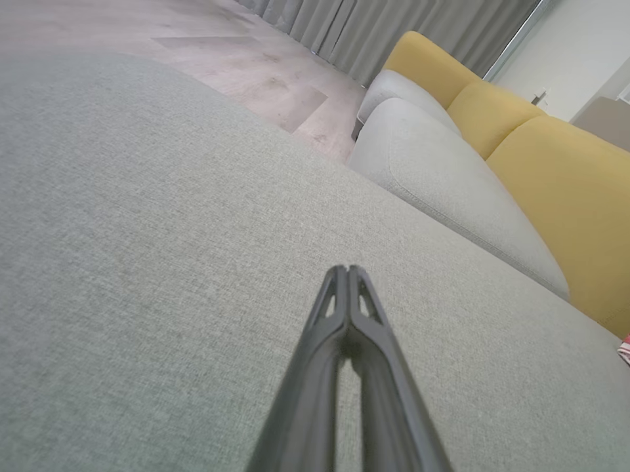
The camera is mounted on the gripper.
Question: Distance of the spot at (494, 88) relative to the spot at (132, 303)? In millimeters, please. Just the number.
Answer: 2397

Question: How much distance separates the camera from the spot at (358, 236)? In millimeters, please. Just the number.
Answer: 286

Question: Which lies at a shorter distance from the camera: the spot at (494, 88) or the spot at (74, 349)?
Answer: spot at (74, 349)

Question: Say how much deeper the spot at (438, 234) sits than the spot at (299, 393). In millimeters, please. Just the number.
Answer: 333

Question: How far does the camera sit from the spot at (529, 317)? In millimeters, please. Just the number.
Answer: 328

Question: How far away does the spot at (132, 303) sit from the point where this was shot? In millimeters, please. Just the number.
Answer: 158

